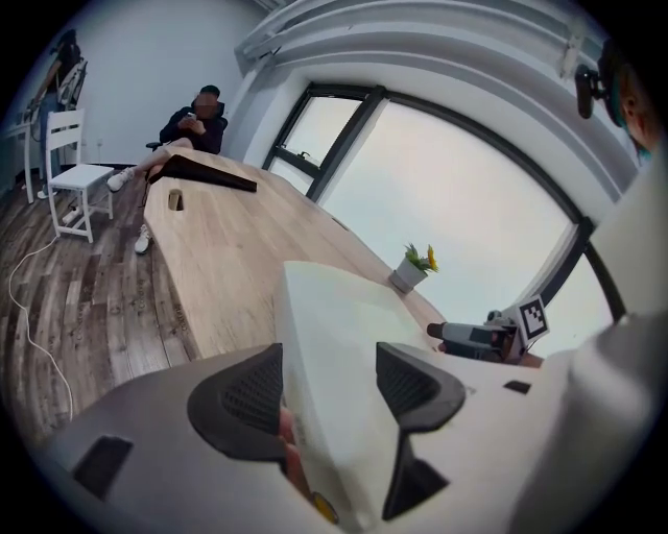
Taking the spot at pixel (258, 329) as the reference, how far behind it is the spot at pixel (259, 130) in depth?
roughly 1101 mm
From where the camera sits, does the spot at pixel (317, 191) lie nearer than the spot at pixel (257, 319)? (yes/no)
no
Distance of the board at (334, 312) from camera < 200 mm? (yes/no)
yes
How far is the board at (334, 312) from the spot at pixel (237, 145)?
roughly 2335 mm
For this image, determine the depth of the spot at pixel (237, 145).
roughly 1480 mm
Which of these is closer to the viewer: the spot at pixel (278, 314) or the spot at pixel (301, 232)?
the spot at pixel (278, 314)
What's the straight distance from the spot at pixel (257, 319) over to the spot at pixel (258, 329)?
roughly 13 mm
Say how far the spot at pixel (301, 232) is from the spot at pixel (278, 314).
roughly 314 mm
